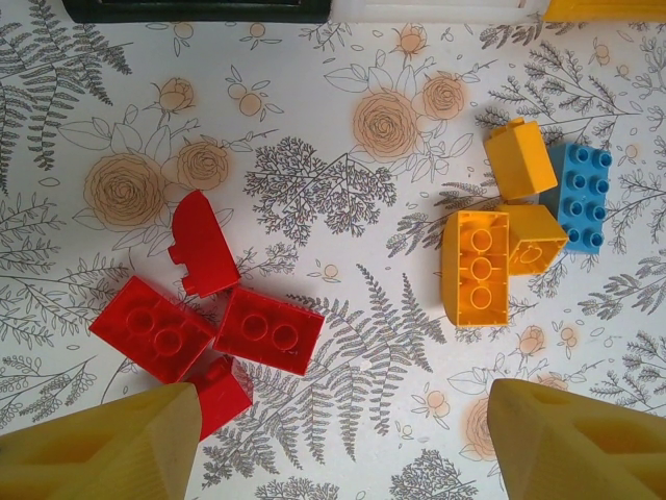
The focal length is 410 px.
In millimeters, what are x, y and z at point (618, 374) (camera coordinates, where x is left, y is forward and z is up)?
(-188, 267, -82)

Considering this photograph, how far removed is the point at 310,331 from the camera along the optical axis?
0.676 ft

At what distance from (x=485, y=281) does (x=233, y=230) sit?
0.14 metres

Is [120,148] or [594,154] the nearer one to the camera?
[120,148]

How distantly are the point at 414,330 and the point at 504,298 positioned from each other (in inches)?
2.12

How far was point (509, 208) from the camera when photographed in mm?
237

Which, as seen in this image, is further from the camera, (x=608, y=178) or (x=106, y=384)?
(x=608, y=178)

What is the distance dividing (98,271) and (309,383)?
127 mm

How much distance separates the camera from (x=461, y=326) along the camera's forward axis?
0.22 metres

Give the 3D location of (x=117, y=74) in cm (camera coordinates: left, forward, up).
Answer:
(11.5, 21.0, 9.2)

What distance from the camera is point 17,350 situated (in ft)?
0.66

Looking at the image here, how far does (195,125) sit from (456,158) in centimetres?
15.2

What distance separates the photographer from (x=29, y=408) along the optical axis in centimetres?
20.1

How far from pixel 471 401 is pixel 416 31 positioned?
0.23m

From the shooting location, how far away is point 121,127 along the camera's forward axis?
8.28 inches

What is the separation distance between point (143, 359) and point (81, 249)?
0.220 feet

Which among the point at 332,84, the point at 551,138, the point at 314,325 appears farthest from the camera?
the point at 551,138

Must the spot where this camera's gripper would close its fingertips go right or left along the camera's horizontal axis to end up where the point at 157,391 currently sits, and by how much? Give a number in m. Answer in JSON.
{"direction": "left", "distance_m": 0.040}

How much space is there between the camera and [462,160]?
247 mm

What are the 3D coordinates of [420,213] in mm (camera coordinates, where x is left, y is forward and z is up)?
(-50, 241, 22)

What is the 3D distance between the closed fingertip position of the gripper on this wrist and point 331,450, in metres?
0.16

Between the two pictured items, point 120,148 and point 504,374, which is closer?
point 120,148

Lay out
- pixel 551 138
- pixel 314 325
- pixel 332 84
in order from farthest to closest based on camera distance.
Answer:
pixel 551 138
pixel 332 84
pixel 314 325

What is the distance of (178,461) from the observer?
83 millimetres

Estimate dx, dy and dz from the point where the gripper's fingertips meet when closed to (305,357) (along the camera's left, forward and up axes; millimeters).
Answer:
(18, 111, -20)

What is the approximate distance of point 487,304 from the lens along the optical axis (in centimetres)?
22.6

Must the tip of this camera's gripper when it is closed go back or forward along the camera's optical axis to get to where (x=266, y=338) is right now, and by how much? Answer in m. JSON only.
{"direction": "forward", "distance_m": 0.110}
